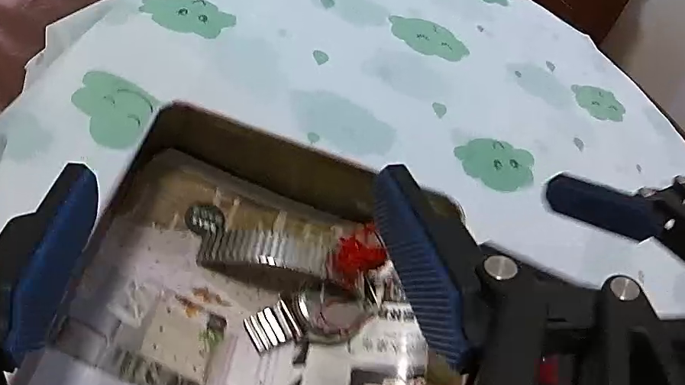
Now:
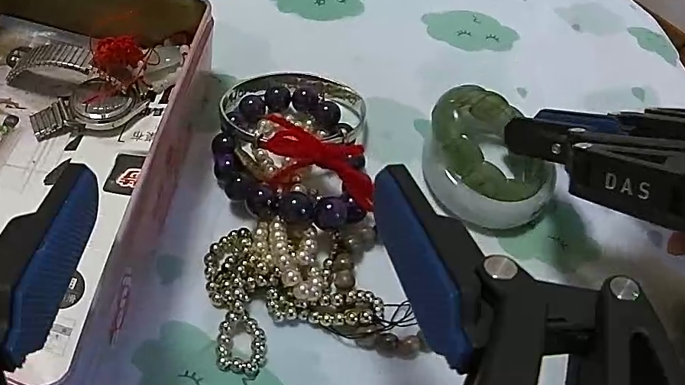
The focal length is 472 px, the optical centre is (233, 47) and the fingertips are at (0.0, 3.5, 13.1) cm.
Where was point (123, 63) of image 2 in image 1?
[362, 269]
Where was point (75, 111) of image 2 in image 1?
[297, 316]
